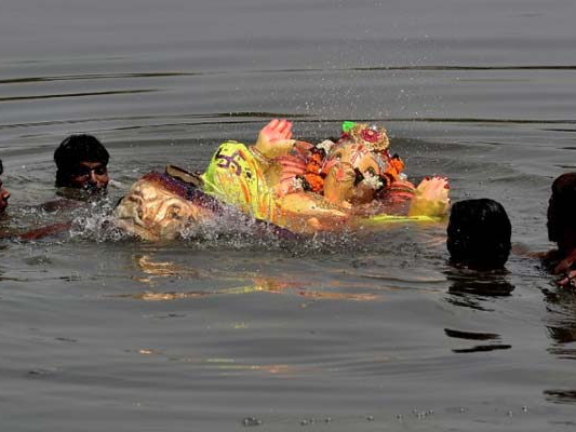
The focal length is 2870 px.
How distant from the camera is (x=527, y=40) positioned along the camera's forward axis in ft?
95.1

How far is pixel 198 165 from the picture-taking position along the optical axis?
22685 mm

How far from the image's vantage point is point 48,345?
549 inches

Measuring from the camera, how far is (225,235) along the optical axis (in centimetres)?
1747

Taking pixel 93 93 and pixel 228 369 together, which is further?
pixel 93 93

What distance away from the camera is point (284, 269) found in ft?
54.1

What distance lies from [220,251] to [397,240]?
3.69 ft

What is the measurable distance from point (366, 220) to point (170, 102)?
8403 millimetres

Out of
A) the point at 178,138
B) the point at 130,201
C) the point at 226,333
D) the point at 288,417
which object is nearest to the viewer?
the point at 288,417

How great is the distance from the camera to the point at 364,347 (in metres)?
13.9

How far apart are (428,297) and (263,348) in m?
1.74

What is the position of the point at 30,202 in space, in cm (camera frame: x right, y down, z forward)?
(-185, -10, 2063)

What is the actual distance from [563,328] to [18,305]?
9.63 ft

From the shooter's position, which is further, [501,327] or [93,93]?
[93,93]

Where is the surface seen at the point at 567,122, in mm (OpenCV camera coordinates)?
(2373, -793, 24354)

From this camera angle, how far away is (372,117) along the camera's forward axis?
1005 inches

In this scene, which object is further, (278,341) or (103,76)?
(103,76)

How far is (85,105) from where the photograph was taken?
2641cm

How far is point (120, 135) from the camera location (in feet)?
80.6

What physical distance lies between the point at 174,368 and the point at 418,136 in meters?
11.2

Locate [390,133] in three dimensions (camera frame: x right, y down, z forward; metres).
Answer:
(0.87, -0.70, 24.44)

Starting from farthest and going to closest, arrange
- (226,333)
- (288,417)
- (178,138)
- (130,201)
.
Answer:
(178,138) → (130,201) → (226,333) → (288,417)

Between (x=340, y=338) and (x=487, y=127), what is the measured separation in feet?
33.8
